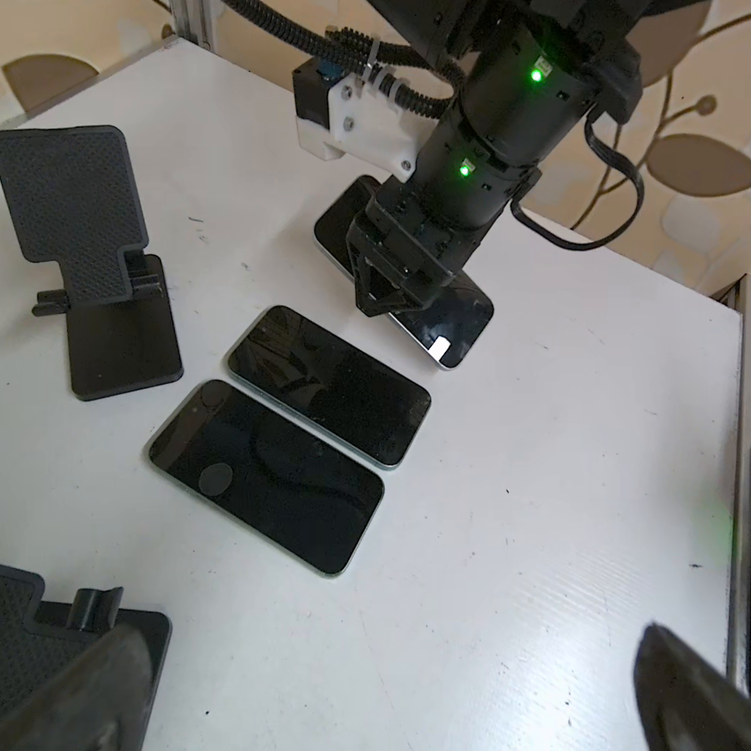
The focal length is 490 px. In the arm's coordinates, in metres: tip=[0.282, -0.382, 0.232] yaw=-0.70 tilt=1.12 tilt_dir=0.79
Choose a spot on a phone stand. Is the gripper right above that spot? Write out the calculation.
Phone stand: at (65, 169)
Where the gripper would land: (321, 733)
Gap right in the picture ≈ -0.175 m
Gap up in the picture ≈ 0.247 m
Picture right, in the arm's axes = (cos(yaw), sin(yaw)) = (cos(-0.70), sin(-0.70)) = (0.765, -0.644)
Picture up, in the arm's axes = (-sin(yaw), cos(yaw)) = (0.644, 0.765)
Move = gap right × picture right + gap up × picture up = -0.175 × (0.765, -0.644) + 0.247 × (0.644, 0.765) = (0.025, 0.302) m
New position = tip + move = (0.282, -0.382) + (0.025, 0.302) = (0.307, -0.080) m
Length of the move = √(0.025² + 0.302²) = 0.303 m
Lined up (within 0.02 m)? 0.303 ≥ 0.02, so no
